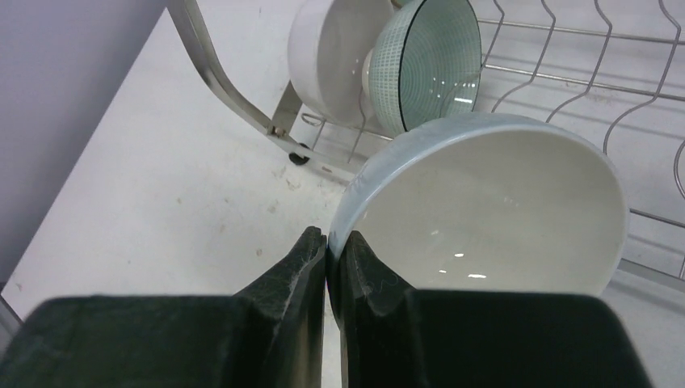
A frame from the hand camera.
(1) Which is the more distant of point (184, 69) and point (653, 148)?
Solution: point (184, 69)
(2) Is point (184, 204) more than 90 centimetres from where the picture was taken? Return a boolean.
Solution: false
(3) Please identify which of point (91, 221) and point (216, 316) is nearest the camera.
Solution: point (216, 316)
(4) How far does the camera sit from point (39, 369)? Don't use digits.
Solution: three centimetres
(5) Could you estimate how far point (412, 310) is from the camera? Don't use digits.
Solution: three centimetres
